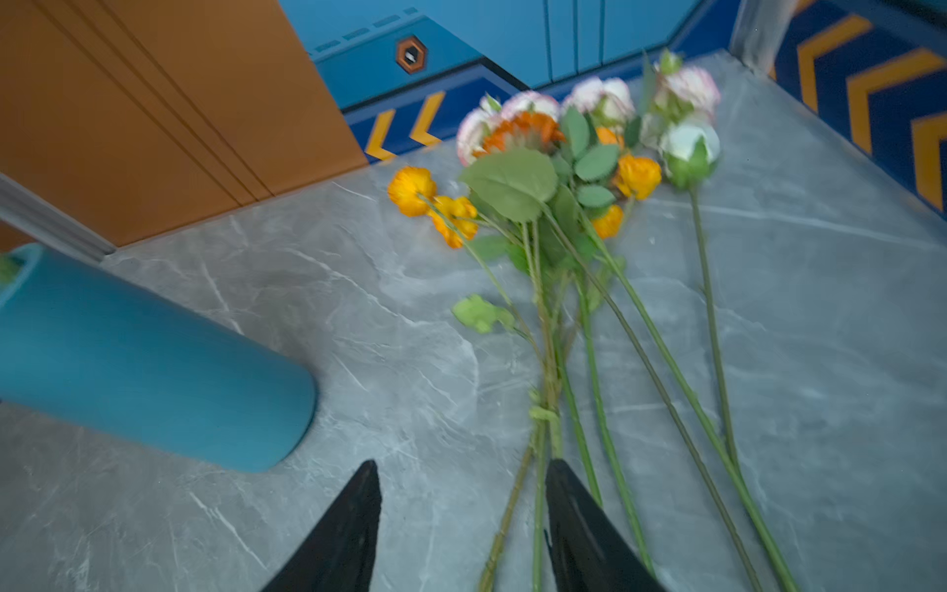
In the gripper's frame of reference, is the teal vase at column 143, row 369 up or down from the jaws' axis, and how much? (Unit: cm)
Down: 4.7 cm.
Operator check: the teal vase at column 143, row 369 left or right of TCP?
Left.
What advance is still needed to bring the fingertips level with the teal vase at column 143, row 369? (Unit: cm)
~10.1 cm.
